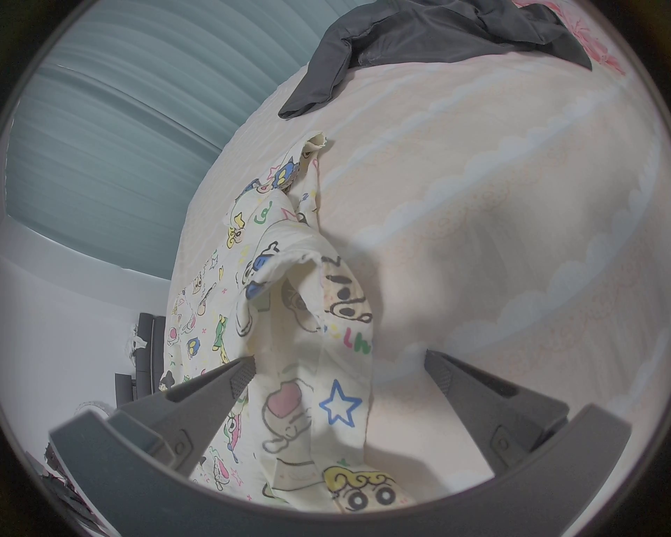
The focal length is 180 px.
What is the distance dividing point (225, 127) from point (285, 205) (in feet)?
4.35

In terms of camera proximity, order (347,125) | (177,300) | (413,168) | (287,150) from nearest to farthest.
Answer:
(413,168), (347,125), (287,150), (177,300)

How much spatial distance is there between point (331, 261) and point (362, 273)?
3.7cm

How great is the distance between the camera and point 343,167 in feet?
0.48

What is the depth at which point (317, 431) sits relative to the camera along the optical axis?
8.6 centimetres

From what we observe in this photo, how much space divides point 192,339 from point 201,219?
40.2 centimetres

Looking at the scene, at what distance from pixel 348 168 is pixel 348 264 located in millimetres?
88

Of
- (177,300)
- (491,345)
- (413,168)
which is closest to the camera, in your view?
(491,345)

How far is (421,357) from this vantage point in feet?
0.26

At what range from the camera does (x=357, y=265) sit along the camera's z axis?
0.11 meters

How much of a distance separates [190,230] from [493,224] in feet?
2.70

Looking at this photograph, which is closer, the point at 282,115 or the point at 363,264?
the point at 363,264

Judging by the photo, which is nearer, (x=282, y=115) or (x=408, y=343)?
(x=408, y=343)

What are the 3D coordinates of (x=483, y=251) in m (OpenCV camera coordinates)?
(0.073, -0.008, 0.074)

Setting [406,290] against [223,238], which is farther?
[223,238]

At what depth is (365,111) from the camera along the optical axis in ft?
0.51

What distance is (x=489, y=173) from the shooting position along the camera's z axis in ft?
0.25

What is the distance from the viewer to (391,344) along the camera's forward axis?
0.293 feet

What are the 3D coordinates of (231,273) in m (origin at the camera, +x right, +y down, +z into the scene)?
(-0.133, 0.006, 0.214)

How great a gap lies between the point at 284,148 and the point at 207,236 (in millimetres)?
269

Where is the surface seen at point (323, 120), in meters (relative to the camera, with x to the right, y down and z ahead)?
(-0.016, -0.200, 0.202)

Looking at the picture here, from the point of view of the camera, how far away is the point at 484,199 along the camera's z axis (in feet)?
0.25

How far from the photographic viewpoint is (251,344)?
3.27 inches
